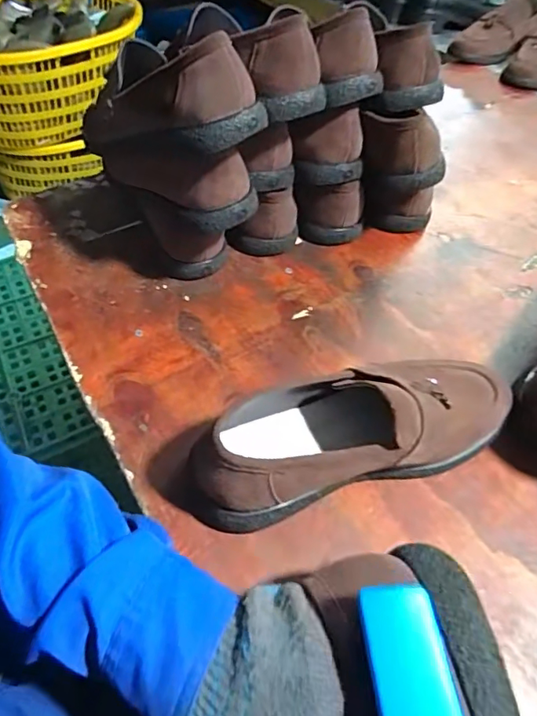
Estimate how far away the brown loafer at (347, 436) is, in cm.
39.3
